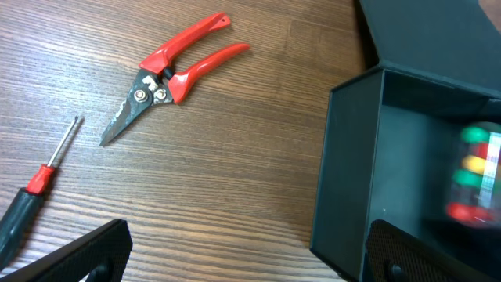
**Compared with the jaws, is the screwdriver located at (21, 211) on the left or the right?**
left

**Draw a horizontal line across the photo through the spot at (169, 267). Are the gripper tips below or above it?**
above

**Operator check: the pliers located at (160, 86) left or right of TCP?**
left

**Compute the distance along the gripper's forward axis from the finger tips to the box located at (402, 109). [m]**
0.22m

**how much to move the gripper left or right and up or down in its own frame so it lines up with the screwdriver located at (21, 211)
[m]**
0.19m to the left, 0.07m down

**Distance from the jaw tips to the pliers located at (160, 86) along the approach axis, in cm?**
17cm

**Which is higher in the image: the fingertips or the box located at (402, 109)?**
the box located at (402, 109)

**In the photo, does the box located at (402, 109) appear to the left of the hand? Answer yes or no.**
no

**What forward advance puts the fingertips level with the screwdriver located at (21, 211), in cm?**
9cm

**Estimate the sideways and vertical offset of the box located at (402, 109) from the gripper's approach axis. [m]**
0.18m to the right, 0.03m down

